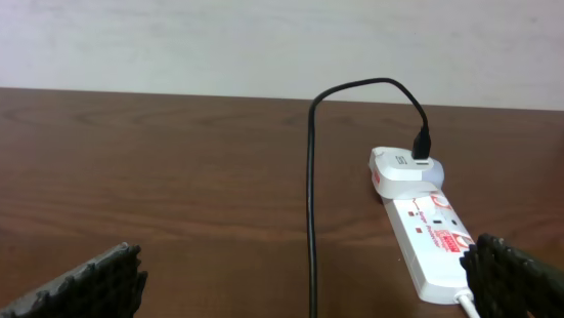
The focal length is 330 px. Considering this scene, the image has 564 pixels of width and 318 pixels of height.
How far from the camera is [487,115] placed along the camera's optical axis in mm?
578

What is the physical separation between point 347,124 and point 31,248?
16.51 inches

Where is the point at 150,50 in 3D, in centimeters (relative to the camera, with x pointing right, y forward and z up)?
(-22.2, 56.7, 18.4)

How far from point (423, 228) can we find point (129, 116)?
457mm

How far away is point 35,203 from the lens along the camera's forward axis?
1.179 ft

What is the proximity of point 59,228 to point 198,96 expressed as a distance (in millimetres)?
333

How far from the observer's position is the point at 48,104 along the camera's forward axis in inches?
22.22

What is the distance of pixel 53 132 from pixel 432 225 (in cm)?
51.0

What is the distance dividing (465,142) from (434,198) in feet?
0.662

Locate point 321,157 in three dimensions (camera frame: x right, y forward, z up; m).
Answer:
(0.054, 0.446, 0.002)

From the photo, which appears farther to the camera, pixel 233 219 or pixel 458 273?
pixel 233 219

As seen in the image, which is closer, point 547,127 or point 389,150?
point 389,150

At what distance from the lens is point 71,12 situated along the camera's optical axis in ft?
1.765

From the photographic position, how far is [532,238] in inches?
13.05

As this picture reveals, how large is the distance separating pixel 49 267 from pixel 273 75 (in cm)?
42.5

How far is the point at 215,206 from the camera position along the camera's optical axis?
36.0 cm

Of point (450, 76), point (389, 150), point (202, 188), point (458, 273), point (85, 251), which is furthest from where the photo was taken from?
point (450, 76)

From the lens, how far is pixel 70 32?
0.554 m

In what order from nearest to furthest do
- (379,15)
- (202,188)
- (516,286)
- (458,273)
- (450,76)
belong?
(516,286)
(458,273)
(202,188)
(379,15)
(450,76)

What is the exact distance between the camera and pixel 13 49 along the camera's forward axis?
0.573 metres

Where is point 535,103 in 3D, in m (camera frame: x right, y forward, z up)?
(0.490, 0.613, 0.107)

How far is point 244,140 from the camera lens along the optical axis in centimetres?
47.9

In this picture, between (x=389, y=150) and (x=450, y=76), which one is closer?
(x=389, y=150)
